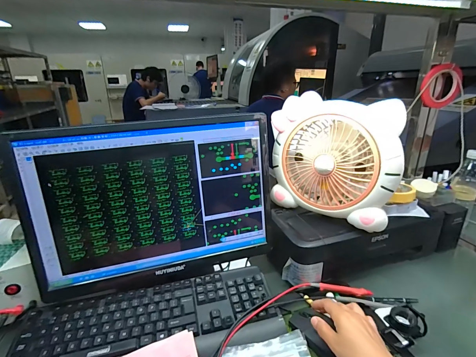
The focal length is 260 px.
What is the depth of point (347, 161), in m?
0.508
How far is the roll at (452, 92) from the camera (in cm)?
74.1
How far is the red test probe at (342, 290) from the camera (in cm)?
53.8
